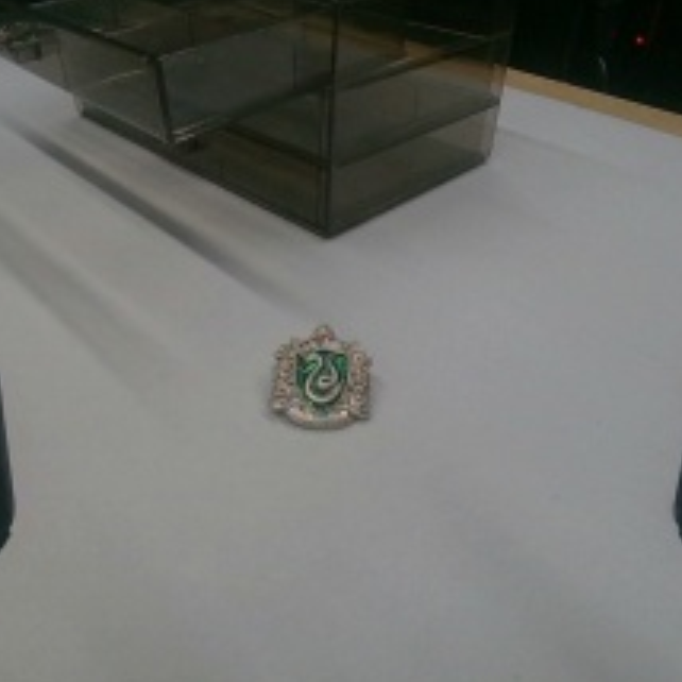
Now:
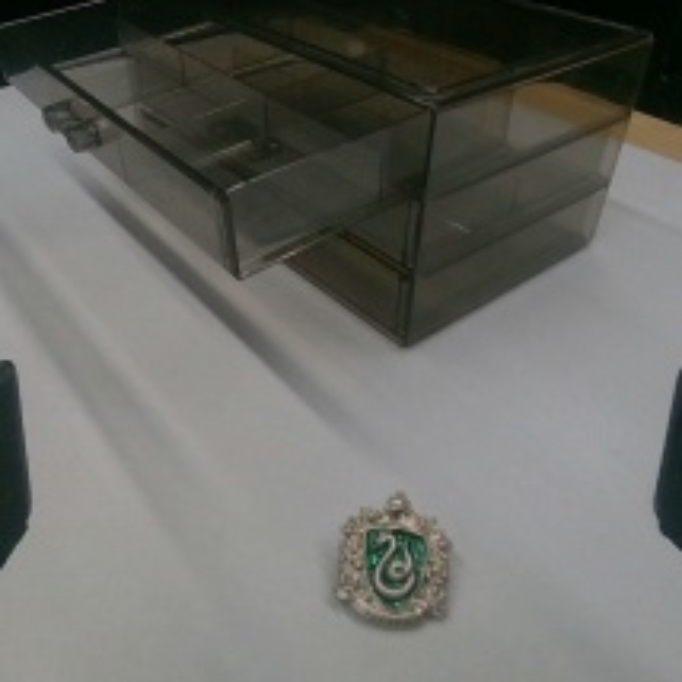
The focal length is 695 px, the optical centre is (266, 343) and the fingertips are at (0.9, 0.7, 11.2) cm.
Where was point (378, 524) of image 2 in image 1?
[306, 348]
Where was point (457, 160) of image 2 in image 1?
[359, 64]
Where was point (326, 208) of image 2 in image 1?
[249, 95]
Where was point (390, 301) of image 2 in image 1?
[311, 200]
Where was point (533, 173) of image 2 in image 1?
[432, 88]
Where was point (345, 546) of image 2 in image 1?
[278, 367]
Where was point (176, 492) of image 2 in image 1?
[126, 349]
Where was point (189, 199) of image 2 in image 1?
[123, 91]
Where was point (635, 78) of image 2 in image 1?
[508, 6]
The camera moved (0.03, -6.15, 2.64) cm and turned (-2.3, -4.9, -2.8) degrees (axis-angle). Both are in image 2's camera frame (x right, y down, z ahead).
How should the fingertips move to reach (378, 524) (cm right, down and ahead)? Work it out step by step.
In image 1: (306, 348)
Lens distortion: small
With the camera's turn undone = (306, 348) rotated by (2.3, 4.9, 2.8) degrees = (366, 323)
Shift in y = 323 - 524 = -201 px
Pixels from centre = 323 - 343 = -20 px
Depth = (focal length * move down - pixels from centre * move ahead) / shift = (695 * (-6.15) - (-20) * 2.64) / (-201) = (-4274.25 - (-52.8)) / (-201) = -4221.45 / (-201) = 21.0 cm
Right of the camera = (x - centre x) * depth / focal length = (378 - 266) * 21.0 / 695 = 3.4 cm
Down from the camera = (y - centre y) * depth / focal length = (524 - 343) * 21.0 / 695 = 5.5 cm
From the fingertips = (right, down, depth) - fingertips = (3.4, 5.5, 21.0) - (0.9, 0.7, 11.2) = (2.5, 4.8, 9.8) cm
Between the fingers? no
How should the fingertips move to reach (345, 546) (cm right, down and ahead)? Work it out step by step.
In image 1: (278, 367)
Lens distortion: small
With the camera's turn undone = (278, 367) rotated by (2.3, 4.9, 2.8) degrees = (337, 341)
Shift in y = 341 - 546 = -205 px
Pixels from centre = 341 - 343 = -2 px
Depth = (focal length * move down - pixels from centre * move ahead) / shift = (695 * (-6.15) - (-2) * 2.64) / (-205) = (-4274.25 - (-5.28)) / (-205) = -4268.97 / (-205) = 20.8 cm
Right of the camera = (x - centre x) * depth / focal length = (345 - 266) * 20.8 / 695 = 2.4 cm
Down from the camera = (y - centre y) * depth / focal length = (546 - 343) * 20.8 / 695 = 6.1 cm
From the fingertips = (right, down, depth) - fingertips = (2.4, 6.1, 20.8) - (0.9, 0.7, 11.2) = (1.5, 5.4, 9.6) cm
Between the fingers? no
